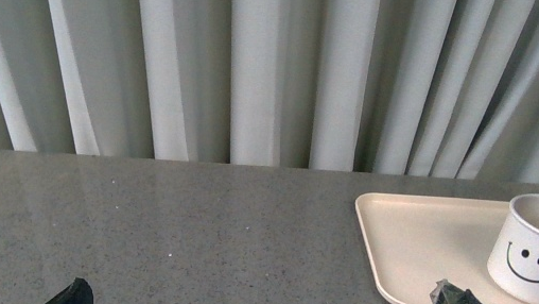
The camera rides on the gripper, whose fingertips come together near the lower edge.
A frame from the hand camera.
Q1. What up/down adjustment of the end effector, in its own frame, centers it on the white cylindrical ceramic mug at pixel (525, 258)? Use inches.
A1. 7.2 inches down

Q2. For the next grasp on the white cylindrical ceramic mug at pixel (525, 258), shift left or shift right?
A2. Right

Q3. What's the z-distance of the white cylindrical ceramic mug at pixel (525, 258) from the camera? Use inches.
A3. 16.3 inches

